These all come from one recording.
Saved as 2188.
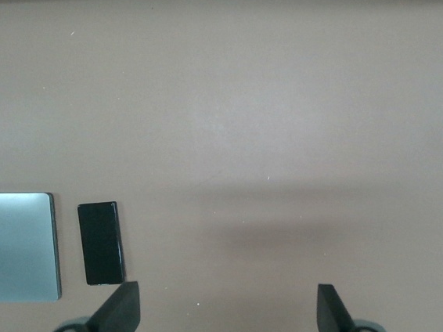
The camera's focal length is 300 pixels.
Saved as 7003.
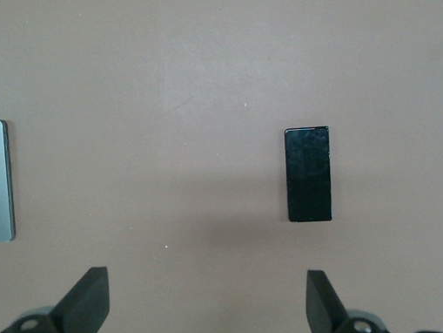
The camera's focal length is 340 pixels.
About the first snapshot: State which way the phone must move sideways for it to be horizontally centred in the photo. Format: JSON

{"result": "right"}

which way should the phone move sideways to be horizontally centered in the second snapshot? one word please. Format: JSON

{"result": "left"}

